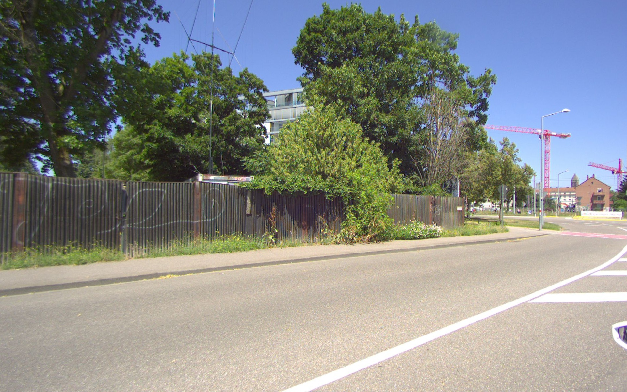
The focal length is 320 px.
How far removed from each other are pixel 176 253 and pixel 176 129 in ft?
77.4

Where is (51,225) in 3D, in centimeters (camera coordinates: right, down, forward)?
(-634, 63, 772)

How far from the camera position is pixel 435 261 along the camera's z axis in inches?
345

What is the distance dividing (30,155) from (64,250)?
616 inches

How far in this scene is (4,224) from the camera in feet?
23.8

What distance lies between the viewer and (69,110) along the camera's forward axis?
13780 millimetres

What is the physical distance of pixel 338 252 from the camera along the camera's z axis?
32.5 ft

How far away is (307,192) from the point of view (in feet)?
39.8

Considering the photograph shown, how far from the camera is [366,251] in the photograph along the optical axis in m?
10.5

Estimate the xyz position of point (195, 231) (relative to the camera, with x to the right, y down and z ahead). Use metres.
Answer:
(-3.64, 0.95, 9.73)

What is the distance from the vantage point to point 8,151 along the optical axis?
54.4ft

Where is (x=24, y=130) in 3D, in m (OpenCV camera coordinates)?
(-14.56, -3.25, 16.03)

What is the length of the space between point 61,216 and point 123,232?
1.39 m

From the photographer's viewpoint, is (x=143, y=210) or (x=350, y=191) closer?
(x=143, y=210)

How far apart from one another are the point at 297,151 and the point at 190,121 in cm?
1627

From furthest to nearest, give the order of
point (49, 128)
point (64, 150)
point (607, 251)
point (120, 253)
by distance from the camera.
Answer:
point (64, 150) > point (49, 128) > point (607, 251) > point (120, 253)

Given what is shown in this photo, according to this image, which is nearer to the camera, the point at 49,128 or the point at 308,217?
the point at 308,217

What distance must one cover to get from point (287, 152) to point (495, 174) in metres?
27.0

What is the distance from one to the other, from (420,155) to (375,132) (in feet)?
10.3

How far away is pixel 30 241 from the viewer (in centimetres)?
750

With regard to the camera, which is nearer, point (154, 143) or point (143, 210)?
point (143, 210)

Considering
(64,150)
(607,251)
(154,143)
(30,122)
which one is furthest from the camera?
(154,143)

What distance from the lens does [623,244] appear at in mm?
13341
